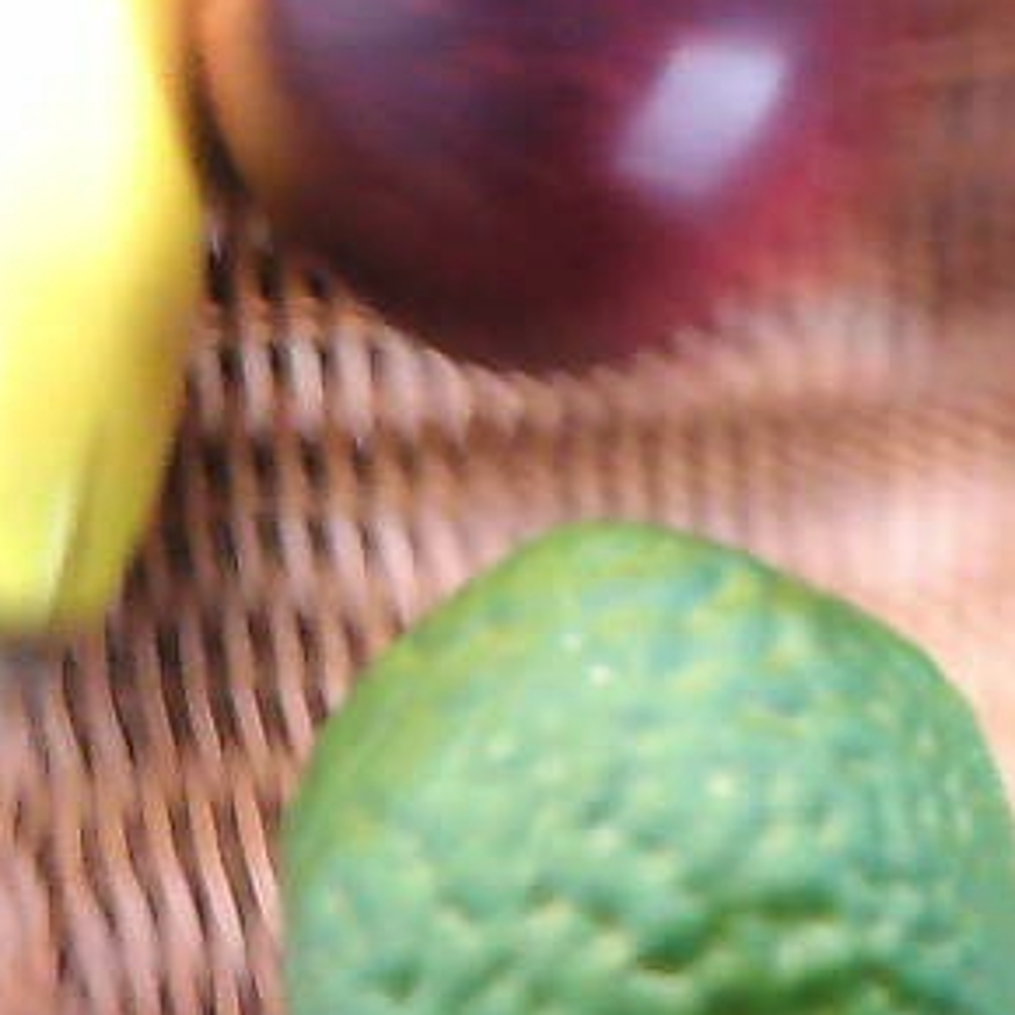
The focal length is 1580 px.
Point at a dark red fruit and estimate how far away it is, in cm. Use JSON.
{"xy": [533, 40], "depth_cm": 13.5}
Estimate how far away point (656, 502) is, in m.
0.206
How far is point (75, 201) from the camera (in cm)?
15.6
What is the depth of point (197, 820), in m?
0.204
